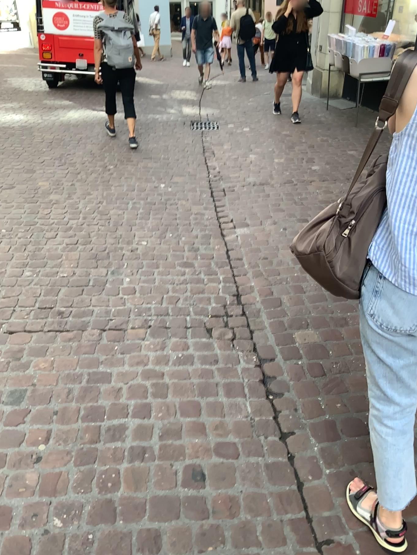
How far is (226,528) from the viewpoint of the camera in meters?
1.58

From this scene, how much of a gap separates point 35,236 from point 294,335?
6.43 feet

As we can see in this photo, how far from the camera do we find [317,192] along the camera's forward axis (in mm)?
4252

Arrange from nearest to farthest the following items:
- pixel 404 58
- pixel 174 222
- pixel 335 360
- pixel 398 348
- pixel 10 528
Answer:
pixel 404 58 → pixel 398 348 → pixel 10 528 → pixel 335 360 → pixel 174 222

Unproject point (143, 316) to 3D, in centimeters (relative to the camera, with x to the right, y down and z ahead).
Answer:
(-34, 21, 259)

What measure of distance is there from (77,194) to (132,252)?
1.18m

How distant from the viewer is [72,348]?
233 cm

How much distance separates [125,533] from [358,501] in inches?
28.4

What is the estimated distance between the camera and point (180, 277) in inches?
117

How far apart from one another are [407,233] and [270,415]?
1197 mm

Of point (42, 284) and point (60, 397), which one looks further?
point (42, 284)

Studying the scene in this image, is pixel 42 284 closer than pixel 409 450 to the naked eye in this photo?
No

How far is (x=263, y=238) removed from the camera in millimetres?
3479

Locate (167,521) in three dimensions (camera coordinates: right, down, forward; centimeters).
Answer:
(-13, 78, 158)

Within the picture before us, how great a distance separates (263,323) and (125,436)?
0.99m

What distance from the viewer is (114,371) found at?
220 cm

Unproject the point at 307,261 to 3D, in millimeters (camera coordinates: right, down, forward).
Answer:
(239, -39, 1182)

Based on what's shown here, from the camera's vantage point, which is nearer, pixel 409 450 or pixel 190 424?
pixel 409 450

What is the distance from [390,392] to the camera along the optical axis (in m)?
1.31

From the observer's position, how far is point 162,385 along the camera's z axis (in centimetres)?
214

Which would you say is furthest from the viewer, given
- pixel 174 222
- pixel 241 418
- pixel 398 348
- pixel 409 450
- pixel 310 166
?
pixel 310 166

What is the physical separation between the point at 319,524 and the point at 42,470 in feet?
3.12

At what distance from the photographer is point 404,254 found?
106 centimetres
